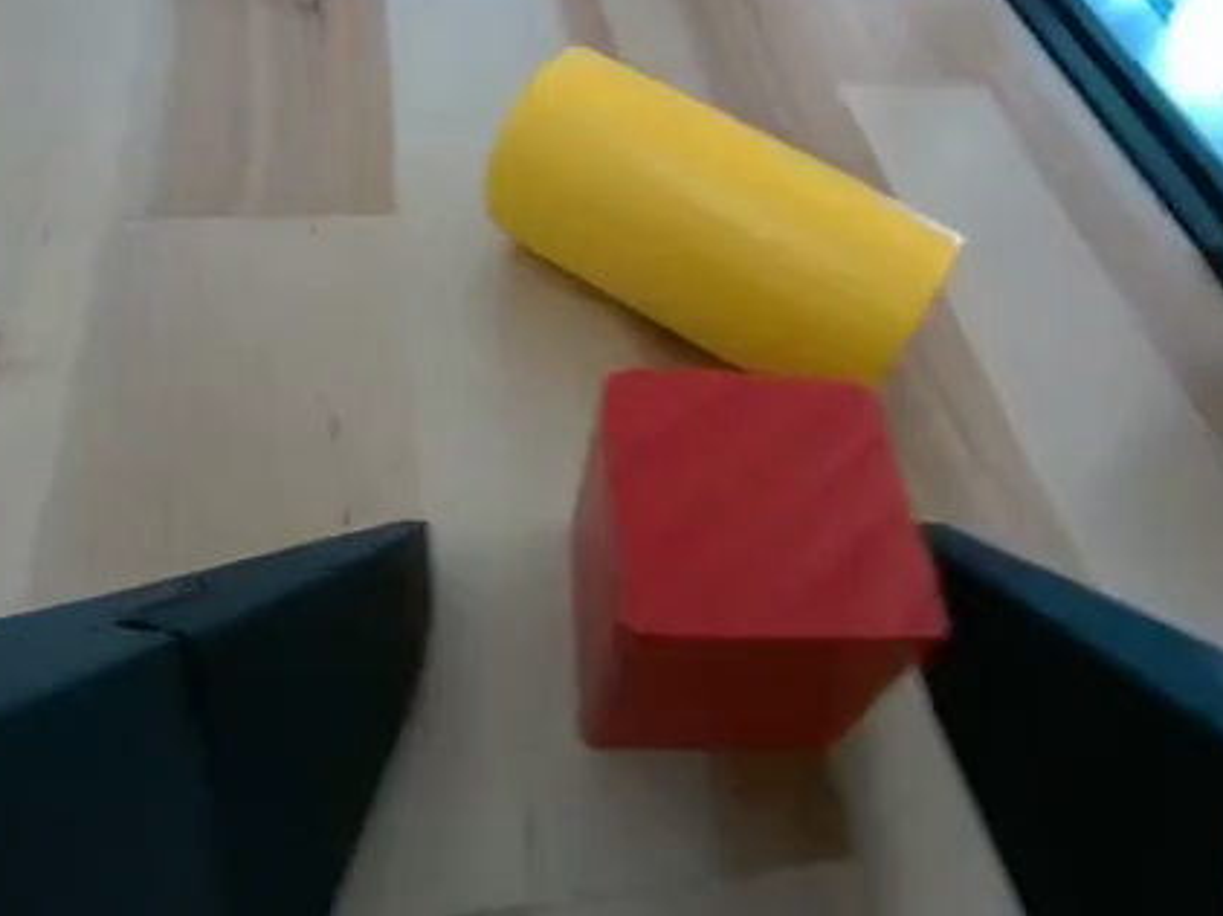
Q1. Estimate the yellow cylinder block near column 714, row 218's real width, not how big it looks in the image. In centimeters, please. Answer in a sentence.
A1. For the yellow cylinder block near column 714, row 218, the width is 2.9 cm.

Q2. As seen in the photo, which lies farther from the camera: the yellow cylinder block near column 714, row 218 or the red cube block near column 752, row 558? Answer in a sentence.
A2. Between the yellow cylinder block near column 714, row 218 and the red cube block near column 752, row 558, the greater distance from the camera belongs to the yellow cylinder block.

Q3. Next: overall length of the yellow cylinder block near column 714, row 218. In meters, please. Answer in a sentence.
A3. The physical length of the yellow cylinder block near column 714, row 218 comes to roughly 0.060 m.

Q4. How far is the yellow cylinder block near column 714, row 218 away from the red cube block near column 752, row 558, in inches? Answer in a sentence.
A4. Going straight from the yellow cylinder block near column 714, row 218 to the red cube block near column 752, row 558 covers 2.0 in.

